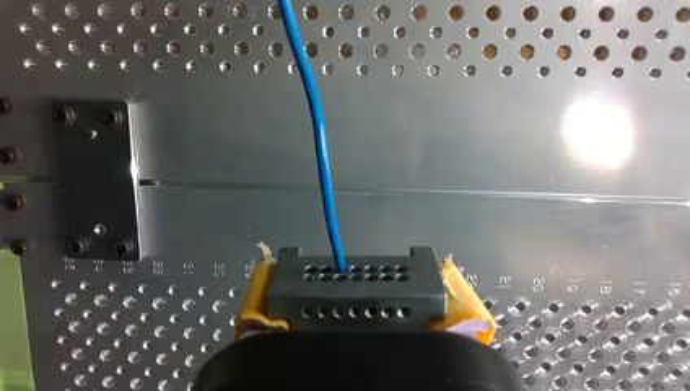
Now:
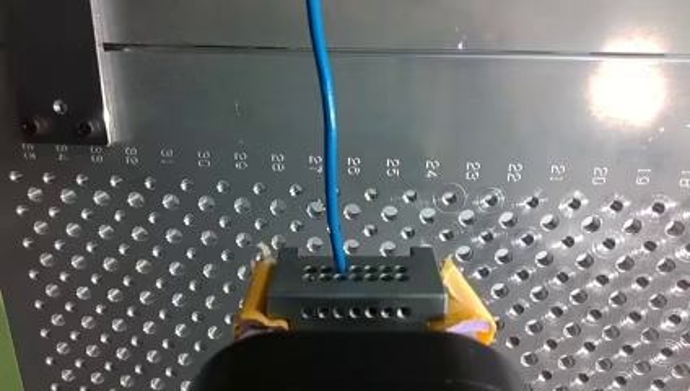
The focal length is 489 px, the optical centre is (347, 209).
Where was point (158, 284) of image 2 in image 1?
[175, 374]
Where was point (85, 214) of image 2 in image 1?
[114, 315]
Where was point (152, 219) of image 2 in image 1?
[172, 319]
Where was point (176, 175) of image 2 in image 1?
[195, 283]
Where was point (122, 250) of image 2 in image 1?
[145, 345]
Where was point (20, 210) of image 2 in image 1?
[57, 312]
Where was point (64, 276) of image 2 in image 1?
[92, 367]
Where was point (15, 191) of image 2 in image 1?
[54, 296]
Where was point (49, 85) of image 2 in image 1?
[92, 213]
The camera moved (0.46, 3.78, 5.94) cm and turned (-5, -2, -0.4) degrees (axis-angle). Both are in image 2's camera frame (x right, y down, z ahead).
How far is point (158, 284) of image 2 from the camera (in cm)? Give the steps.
Same point in image 1: (175, 374)
Lens distortion: small
With the camera's turn undone = (175, 374) rotated by (5, 2, 0.4) degrees = (197, 325)
Shift in y = 325 - 284 = 41 px
Pixels from centre = 325 - 209 = 116 px
Depth = (focal length * move down - pixels from centre * move ahead) / shift = (489 * 3.78 - 116 * 5.94) / 41 = (1848.42 - 689.04) / 41 = 1159.38 / 41 = 28.3 cm
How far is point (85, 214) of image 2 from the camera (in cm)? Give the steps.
Same point in image 1: (114, 315)
Lens distortion: small
With the camera's turn undone = (114, 315) rotated by (5, 2, 0.4) degrees = (137, 268)
Shift in y = 268 - 214 = 54 px
Pixels from centre = 268 - 209 = 59 px
Depth = (focal length * move down - pixels from centre * move ahead) / shift = (489 * 3.78 - 59 * 5.94) / 54 = (1848.42 - 350.46) / 54 = 1497.96 / 54 = 27.7 cm
